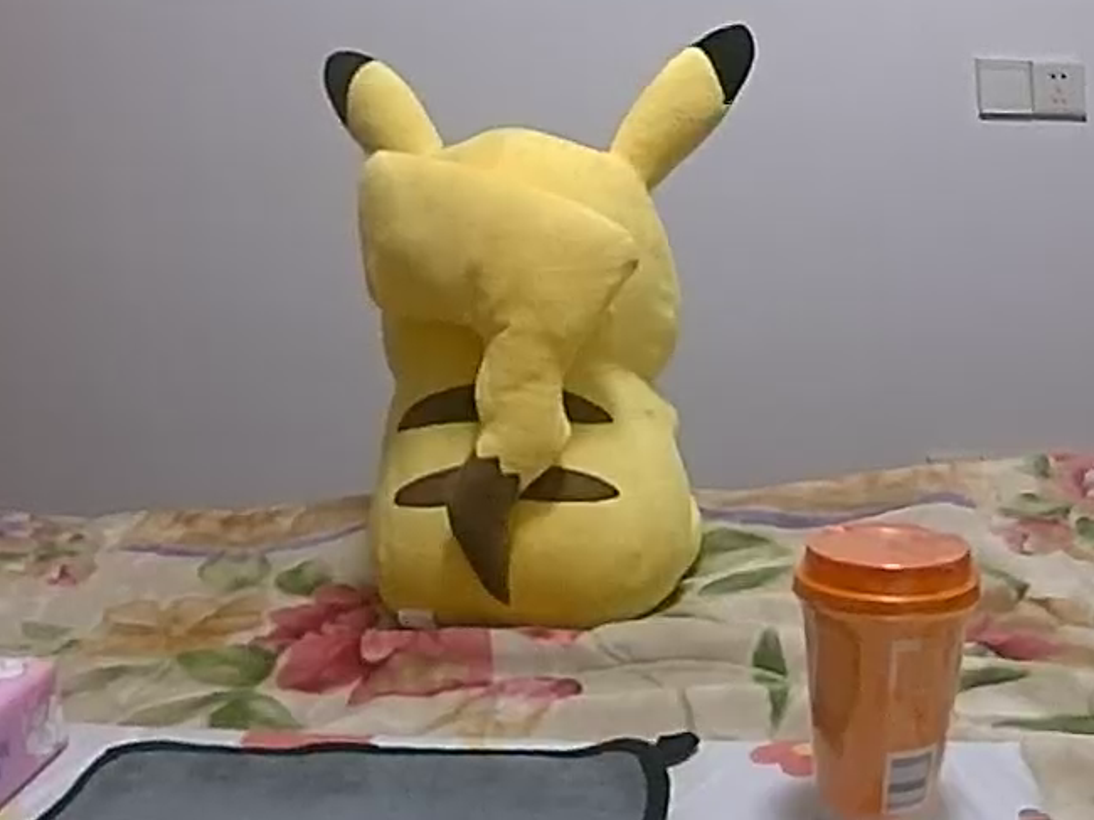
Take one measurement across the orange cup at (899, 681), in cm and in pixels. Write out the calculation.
Real size ~ 6.6 cm
Opposite edges: (810, 691), (959, 676)
Size in the image = sqrt((959 - 810)**2 + (691 - 676)**2) = 150 px
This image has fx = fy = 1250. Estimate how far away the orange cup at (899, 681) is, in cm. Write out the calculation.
Distance = focal length * real size / size in the image = 1250 * 6.6 / 150 = 55.0 cm
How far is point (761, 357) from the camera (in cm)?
186.3
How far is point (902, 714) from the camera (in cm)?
52.2
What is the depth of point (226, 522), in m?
1.18
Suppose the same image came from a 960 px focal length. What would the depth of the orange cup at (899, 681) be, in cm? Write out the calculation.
Distance = focal length * real size / size in the image = 960 * 6.6 / 150 = 42.2 cm
